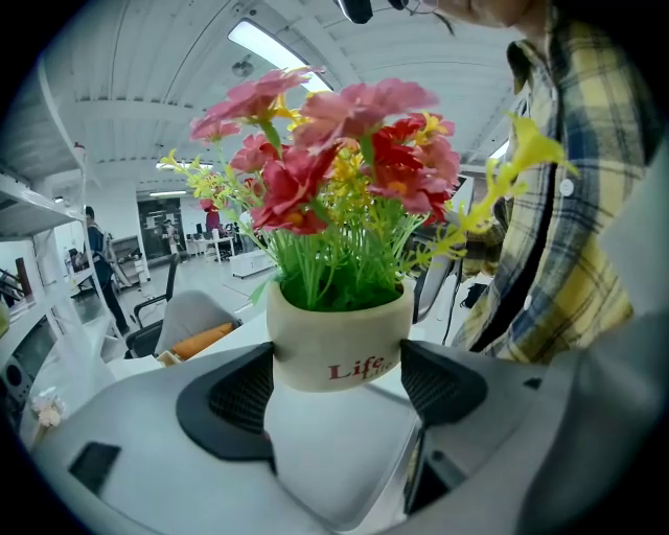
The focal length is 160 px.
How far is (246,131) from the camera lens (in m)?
2.869

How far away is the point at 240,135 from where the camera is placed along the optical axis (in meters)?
3.011

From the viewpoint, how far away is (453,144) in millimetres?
2556

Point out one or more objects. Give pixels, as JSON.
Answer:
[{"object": "pot", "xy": [337, 340]}]
